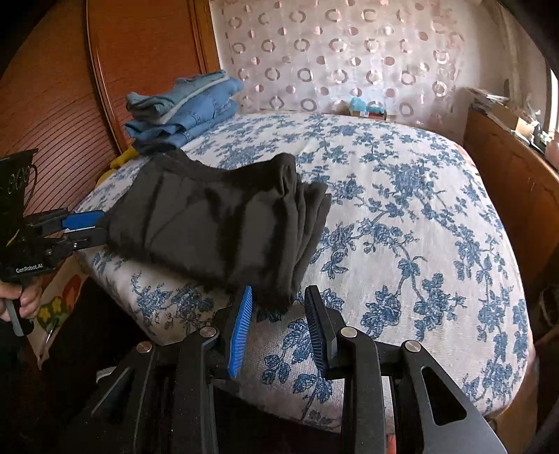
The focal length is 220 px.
Nearer to camera: point (400, 360), or point (385, 272)?
Answer: Point (400, 360)
Is point (233, 133) nearer to the point the photo was taken from than point (129, 255)?
Answer: Nope
How far is point (295, 132) from where the picture was taken? Use m.
Answer: 0.332 meters
